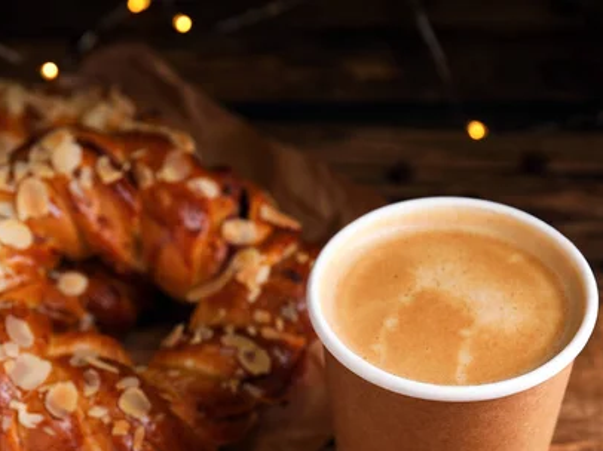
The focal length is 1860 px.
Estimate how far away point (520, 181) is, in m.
0.70
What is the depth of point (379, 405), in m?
0.52
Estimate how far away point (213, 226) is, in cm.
60.6
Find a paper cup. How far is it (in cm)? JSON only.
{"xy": [443, 432], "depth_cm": 51.8}
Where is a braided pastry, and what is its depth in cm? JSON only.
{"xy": [79, 266], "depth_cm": 63.2}
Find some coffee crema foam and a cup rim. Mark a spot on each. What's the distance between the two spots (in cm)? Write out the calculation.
Coffee crema foam: at (450, 306), depth ≈ 53.1 cm
Cup rim: at (437, 389), depth ≈ 50.3 cm
Gap in the image plane ≈ 2.3 cm
Depth gap = 53.1 - 50.3 = 2.8 cm
Straight-line distance = √(gap in the image plane² + depth gap²) = √(2.3² + 2.8²) = 3.6 cm
